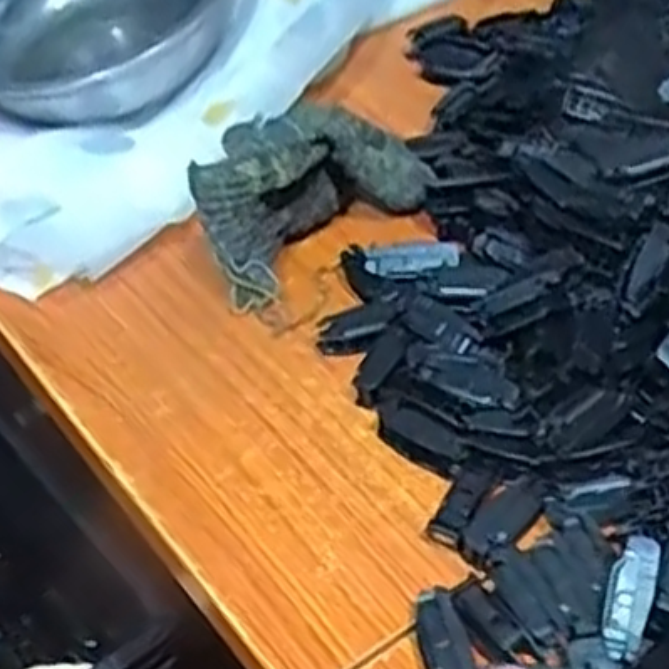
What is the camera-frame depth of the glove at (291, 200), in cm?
55.9
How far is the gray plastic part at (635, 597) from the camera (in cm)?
40.9
